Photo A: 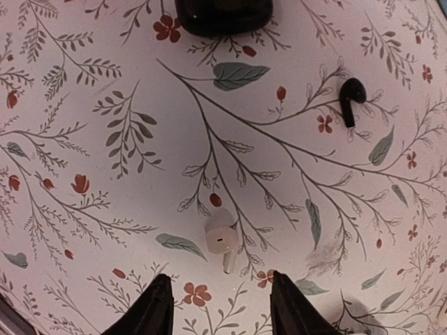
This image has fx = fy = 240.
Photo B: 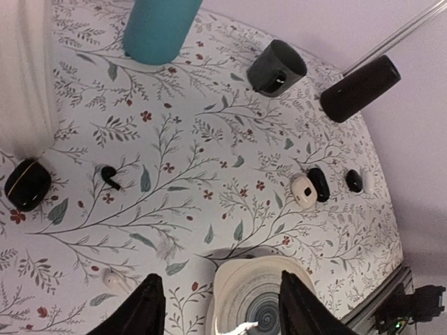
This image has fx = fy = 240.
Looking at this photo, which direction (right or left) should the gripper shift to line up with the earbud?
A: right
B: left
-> B
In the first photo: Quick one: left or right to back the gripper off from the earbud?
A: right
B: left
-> B
